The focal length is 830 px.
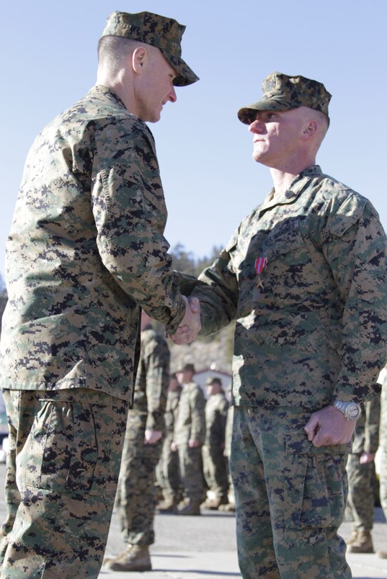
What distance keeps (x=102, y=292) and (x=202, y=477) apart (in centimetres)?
1218

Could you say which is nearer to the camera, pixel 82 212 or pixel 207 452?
pixel 82 212

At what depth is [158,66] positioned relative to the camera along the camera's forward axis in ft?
11.5

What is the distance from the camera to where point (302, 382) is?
3642 millimetres

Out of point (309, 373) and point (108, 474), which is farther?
point (309, 373)

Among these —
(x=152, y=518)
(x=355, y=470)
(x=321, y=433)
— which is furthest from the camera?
(x=355, y=470)

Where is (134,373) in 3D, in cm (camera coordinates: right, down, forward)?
(-24, 34, 333)

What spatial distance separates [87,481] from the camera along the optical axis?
299 centimetres

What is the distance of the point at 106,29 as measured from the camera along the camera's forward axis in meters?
3.56

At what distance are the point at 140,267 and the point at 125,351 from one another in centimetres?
35

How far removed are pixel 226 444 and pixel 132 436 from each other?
8727mm

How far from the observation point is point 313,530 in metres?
3.42

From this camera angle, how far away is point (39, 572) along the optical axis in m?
2.91

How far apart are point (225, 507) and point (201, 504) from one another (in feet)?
1.52

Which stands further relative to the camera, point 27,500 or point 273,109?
point 273,109

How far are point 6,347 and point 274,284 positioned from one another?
1.27 meters

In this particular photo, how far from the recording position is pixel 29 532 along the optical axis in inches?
115

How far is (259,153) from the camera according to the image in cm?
408

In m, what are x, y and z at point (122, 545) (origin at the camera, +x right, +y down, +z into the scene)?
(-0.70, 2.55, 8.24)

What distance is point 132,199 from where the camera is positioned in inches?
121

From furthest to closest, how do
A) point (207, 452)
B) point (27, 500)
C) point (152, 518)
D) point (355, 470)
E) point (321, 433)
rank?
point (207, 452) → point (355, 470) → point (152, 518) → point (321, 433) → point (27, 500)

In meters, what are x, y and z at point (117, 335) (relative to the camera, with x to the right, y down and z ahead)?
(-0.29, 0.18, 3.17)

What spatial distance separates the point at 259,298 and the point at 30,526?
1.49 metres
